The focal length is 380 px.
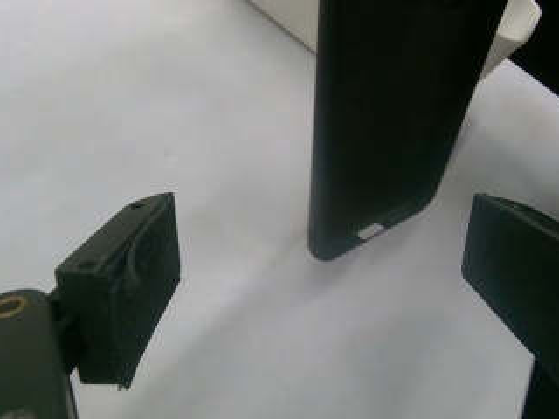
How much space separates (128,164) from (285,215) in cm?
9.3

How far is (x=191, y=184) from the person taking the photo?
0.21 metres

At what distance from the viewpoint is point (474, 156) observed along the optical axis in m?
0.32

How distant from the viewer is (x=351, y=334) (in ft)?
0.66

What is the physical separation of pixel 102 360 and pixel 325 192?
0.11 metres

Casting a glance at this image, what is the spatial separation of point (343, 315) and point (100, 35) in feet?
0.77

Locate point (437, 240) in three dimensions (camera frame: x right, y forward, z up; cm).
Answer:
(10.8, 25.7, -2.1)

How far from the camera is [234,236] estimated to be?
0.681 feet

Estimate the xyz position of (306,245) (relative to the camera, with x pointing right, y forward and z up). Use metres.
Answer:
(0.016, 0.220, -0.021)

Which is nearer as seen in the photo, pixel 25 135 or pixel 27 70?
pixel 25 135

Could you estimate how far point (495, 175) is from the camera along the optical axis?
316 millimetres

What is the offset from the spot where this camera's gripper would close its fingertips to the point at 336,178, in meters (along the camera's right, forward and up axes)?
(0.012, 0.039, 0.019)

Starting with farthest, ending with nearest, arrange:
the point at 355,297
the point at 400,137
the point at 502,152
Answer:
the point at 502,152 > the point at 355,297 > the point at 400,137

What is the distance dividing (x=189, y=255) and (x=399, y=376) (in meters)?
0.13

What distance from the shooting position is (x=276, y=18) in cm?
31.2

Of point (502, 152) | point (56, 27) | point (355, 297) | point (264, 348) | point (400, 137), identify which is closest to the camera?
point (400, 137)

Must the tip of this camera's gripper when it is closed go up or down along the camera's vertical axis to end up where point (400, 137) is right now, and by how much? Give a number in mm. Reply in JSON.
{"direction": "up", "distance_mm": 37}

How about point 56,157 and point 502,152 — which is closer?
point 56,157

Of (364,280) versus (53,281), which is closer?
(53,281)

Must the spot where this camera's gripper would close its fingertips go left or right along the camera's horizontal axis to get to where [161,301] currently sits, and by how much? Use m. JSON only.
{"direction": "left", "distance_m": 0.039}

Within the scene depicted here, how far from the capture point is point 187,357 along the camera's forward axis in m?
0.17

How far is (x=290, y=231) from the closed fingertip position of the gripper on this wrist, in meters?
0.11

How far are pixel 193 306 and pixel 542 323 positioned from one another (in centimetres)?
14.2

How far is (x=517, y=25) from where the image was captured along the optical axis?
0.27 m

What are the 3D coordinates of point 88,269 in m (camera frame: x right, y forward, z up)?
(-0.033, 0.065, -0.010)

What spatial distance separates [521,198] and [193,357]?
290 mm

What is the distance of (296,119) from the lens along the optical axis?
0.886ft
